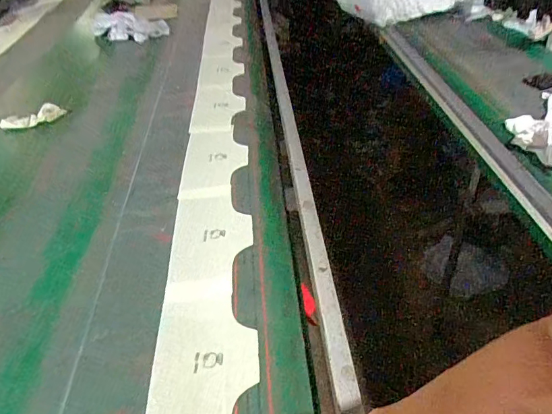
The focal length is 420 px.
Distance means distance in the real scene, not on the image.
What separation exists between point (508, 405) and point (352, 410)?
228mm

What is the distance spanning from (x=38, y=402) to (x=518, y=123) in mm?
1103

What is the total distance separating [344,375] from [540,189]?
58.2 cm

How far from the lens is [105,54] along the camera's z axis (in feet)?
5.361

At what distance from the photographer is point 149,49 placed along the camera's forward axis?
1561mm

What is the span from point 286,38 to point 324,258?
201.4cm

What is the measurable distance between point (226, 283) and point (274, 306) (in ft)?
0.308

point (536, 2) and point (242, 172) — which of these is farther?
point (536, 2)

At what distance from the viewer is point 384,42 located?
64.14 inches

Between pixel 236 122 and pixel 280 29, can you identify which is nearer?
pixel 236 122

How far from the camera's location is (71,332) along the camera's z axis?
2.244ft

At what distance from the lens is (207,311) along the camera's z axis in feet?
2.253

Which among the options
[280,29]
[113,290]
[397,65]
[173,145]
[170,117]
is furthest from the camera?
[280,29]

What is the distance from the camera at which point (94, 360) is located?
635 millimetres

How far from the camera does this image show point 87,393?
0.600 metres

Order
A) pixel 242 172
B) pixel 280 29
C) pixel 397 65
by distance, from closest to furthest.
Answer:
pixel 242 172, pixel 397 65, pixel 280 29

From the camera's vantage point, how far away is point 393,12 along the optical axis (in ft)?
5.058

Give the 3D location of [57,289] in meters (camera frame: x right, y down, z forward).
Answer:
(-0.379, 0.144, 0.766)

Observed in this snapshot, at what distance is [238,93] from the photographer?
1.261m

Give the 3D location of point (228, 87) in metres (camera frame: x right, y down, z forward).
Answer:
(-0.139, -0.350, 1.245)

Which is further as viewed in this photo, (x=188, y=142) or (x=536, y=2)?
(x=536, y=2)

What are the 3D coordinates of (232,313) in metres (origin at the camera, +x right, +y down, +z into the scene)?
(-0.068, 0.172, 0.681)

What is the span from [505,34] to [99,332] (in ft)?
5.575
